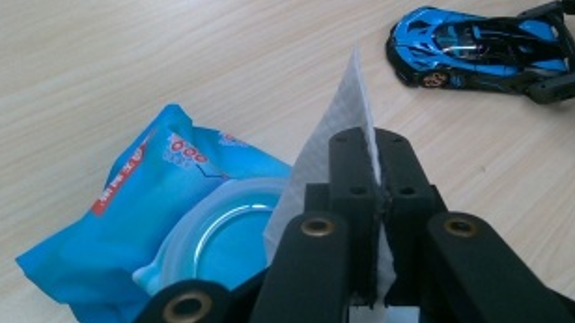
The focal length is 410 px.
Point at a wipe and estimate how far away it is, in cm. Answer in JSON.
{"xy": [182, 159], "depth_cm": 18.2}
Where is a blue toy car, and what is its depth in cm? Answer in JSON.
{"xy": [454, 49], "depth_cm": 31.5}
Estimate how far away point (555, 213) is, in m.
0.289
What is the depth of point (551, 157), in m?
0.312
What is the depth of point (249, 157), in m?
0.228
